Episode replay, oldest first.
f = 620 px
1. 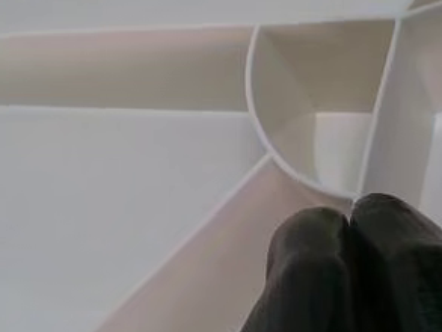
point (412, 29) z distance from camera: 0.121 m.
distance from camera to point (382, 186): 0.115 m.
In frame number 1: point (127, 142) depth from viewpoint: 0.181 m.
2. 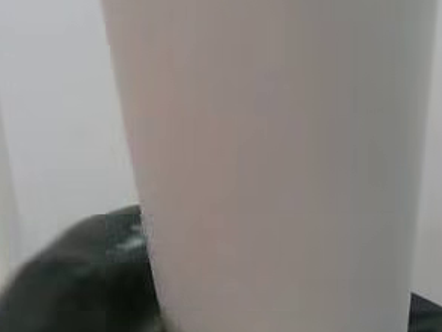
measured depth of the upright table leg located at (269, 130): 0.062 m.
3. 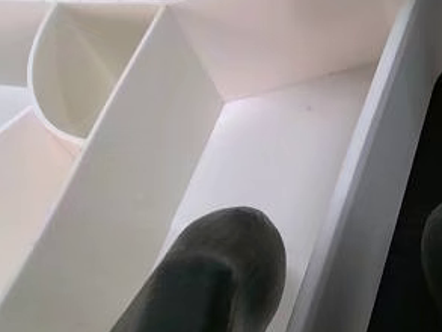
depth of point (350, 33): 0.150 m.
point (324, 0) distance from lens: 0.145 m.
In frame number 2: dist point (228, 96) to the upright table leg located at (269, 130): 0.005 m.
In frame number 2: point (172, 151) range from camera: 0.066 m.
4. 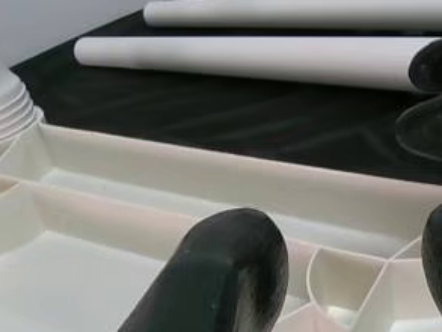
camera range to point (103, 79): 0.597 m.
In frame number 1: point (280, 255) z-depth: 0.079 m.
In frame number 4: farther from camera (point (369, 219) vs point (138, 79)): Point (138, 79).
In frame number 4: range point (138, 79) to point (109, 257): 0.279 m.
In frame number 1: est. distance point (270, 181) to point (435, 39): 0.045 m.
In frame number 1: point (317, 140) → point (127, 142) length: 0.061 m.
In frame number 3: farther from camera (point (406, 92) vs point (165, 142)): Point (165, 142).
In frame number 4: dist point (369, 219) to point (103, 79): 0.379 m.
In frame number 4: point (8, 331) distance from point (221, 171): 0.126 m.
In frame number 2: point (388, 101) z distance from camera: 0.063 m.
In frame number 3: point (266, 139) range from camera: 0.158 m.
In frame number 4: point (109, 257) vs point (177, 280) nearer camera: Point (177, 280).
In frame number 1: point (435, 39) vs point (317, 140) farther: Point (317, 140).
